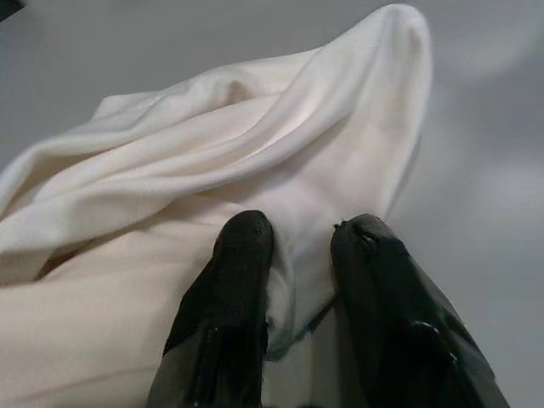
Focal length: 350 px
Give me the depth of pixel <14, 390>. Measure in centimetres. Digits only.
8.6
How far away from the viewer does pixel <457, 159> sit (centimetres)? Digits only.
11.3
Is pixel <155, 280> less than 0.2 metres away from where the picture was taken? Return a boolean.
True
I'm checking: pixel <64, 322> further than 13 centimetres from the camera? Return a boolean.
False
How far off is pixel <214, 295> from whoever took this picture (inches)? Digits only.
2.6
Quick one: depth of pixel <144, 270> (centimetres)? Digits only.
10.1
